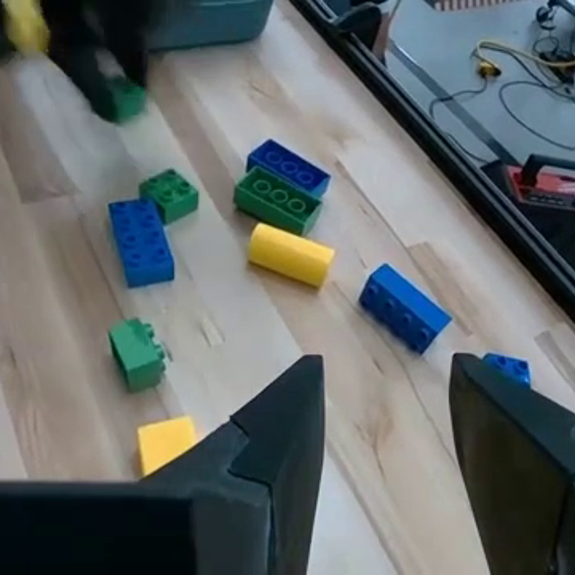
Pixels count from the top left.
Q: How far must you still advance to be level with the yellow block at (283, 253), in cm?
A: 26.7cm
Q: if the hand moves 15cm straight ahead, does it still fall short of the long blue brick at (272, 157)
A: Yes
Q: State the up/down offset of the long blue brick at (272, 157) from the gripper's pointing line in the tool frame. Report lengths in cm.
A: 0.8cm up
Q: how far left-right is the blue block at (393, 301) relative to the hand
Report lengths in cm.
A: 3.2cm to the right
Q: How far does the yellow block at (283, 253) sit to either side of the jaws, in cm?
A: 4.8cm to the left
Q: Is the blue block at (393, 301) still farther away than 10cm along the line the tool tip is pointing?
A: Yes
Q: How far is the long blue brick at (272, 157) laterally from where the fingertips are, in cm?
A: 6.3cm to the left
